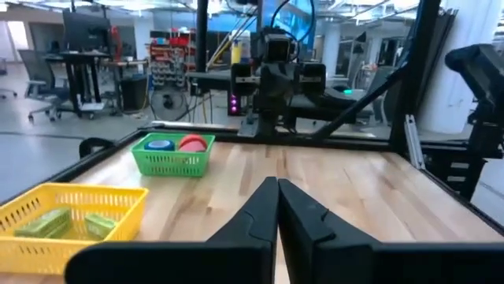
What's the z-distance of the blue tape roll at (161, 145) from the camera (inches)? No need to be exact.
20 in.
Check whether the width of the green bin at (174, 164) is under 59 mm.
Nope.
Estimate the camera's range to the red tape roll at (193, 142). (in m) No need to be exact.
0.56 m.
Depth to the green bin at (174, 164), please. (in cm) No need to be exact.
49 cm.
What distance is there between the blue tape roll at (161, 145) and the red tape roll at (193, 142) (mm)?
71 mm.
